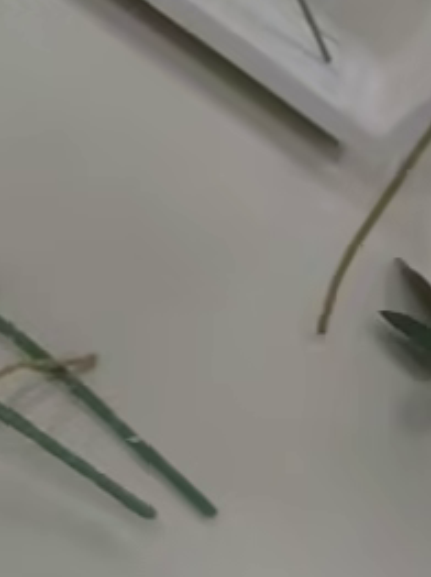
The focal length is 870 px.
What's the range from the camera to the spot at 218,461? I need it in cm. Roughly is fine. The spot at 218,461 sits about 44cm away.
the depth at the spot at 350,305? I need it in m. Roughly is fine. Around 0.59m.
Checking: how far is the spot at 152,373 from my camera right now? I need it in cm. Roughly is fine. Looks like 45cm.
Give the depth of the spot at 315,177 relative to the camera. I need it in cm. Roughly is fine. The depth is 66cm.
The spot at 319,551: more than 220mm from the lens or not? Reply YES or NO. YES
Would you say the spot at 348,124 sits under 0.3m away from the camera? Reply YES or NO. NO
